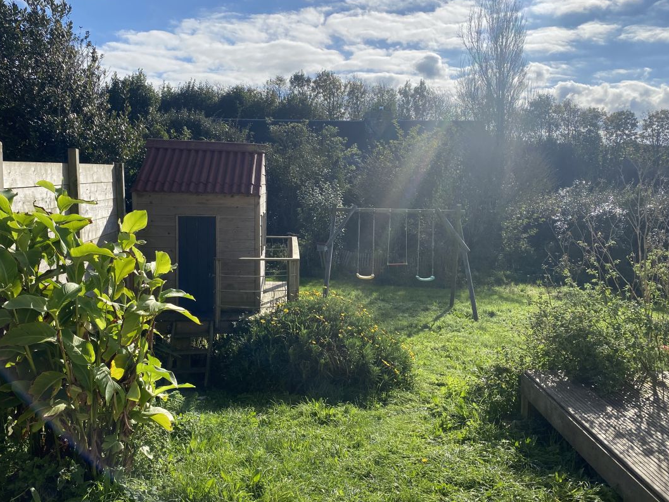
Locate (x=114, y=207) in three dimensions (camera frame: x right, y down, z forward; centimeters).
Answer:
(-302, -60, 710)

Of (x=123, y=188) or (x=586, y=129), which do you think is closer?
(x=123, y=188)

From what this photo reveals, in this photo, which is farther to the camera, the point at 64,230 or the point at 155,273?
the point at 155,273

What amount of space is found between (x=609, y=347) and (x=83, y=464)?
4510 mm

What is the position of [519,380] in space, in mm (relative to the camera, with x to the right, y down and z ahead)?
(1913, 1341, 5476)

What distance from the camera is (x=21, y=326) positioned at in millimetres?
2891

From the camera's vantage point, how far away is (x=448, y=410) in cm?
558

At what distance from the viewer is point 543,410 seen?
15.7ft

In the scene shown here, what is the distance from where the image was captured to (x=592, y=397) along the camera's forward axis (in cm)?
474

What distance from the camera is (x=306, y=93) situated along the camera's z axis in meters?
34.5

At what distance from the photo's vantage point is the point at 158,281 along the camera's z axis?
12.0 feet

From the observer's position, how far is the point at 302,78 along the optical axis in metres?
38.8

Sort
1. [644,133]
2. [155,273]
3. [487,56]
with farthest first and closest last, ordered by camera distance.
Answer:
1. [644,133]
2. [487,56]
3. [155,273]

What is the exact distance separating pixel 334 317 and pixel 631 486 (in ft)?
14.3

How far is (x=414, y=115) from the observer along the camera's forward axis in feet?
128

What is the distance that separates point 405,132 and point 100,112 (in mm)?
20535

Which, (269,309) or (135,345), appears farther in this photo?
(269,309)

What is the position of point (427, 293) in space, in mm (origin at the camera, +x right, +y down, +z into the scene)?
(2414, 1111, 13670)

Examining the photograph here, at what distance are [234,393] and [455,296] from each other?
7.71 m

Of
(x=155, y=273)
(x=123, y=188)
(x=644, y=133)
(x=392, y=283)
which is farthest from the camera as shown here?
(x=644, y=133)

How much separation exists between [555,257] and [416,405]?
12003mm

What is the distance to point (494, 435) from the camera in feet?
15.8

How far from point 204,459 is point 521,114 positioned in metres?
20.0
